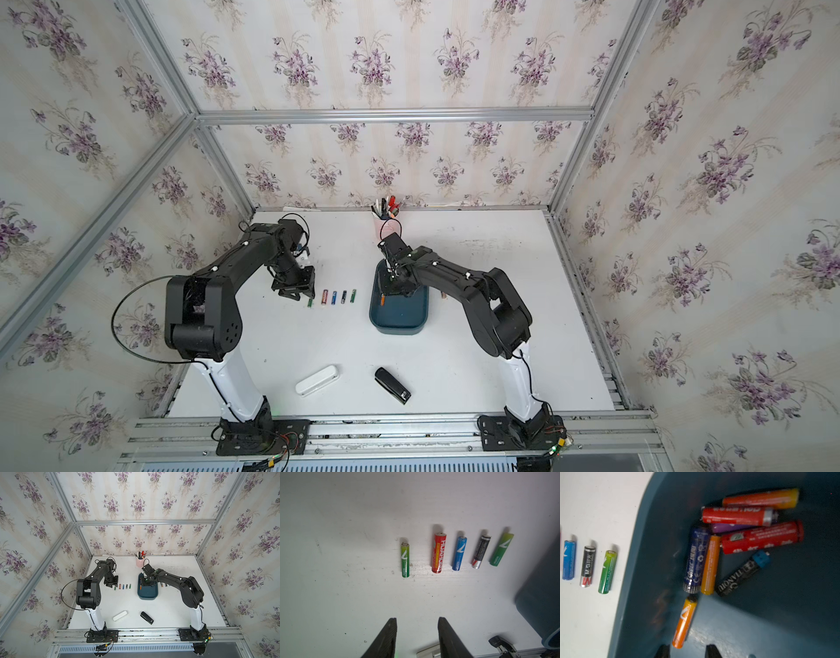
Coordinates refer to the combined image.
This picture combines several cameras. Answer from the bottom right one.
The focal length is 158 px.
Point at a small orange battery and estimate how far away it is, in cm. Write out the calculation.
Location: (684, 623)
Opposite edges: (676, 648), (693, 596)
Span in pixels = sqrt((693 - 676)^2 + (648 - 596)^2) = 55 px
True span ≈ 4.7 cm
Depth = focal length * true span / span in pixels = 158 * 4.7 / 55 = 13.5 cm
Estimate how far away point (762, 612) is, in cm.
11.5
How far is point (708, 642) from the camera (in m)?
0.132
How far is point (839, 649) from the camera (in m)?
0.101
